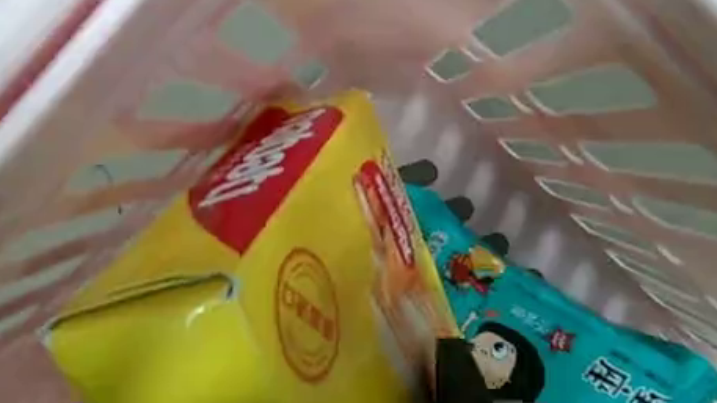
Which border of the image, right or left, is farther from the yellow pack? Answer: Right
In a 1x2 grid whose cells are indexed by increasing x, which cell contains the yellow pack, column 1 or column 0? Answer: Column 0
